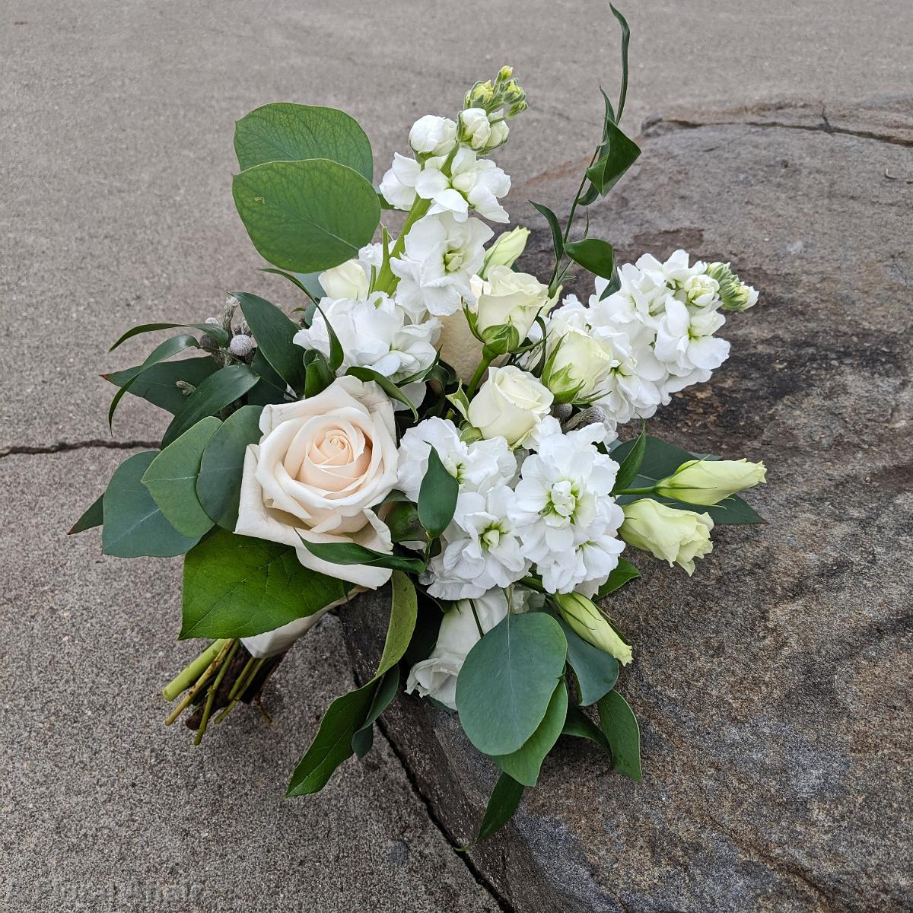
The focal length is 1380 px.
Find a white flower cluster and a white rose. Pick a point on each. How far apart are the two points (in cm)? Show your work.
White flower cluster: at (520, 508), depth ~ 61.4 cm
White rose: at (322, 475), depth ~ 62.0 cm
Gap across the image ~ 8.9 cm
Depth gap = 62.0 - 61.4 = 0.6 cm
Straight-line distance = sqrt(gap across the image**2 + depth gap**2) = sqrt(8.9**2 + 0.6**2) = 8.9 cm
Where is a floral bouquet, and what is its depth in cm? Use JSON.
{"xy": [424, 438], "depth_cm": 63.5}
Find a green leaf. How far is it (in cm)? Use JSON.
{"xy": [355, 700], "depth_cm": 69.0}
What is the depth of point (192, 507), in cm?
63.2
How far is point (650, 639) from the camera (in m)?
0.78
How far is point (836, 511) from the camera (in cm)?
85.0
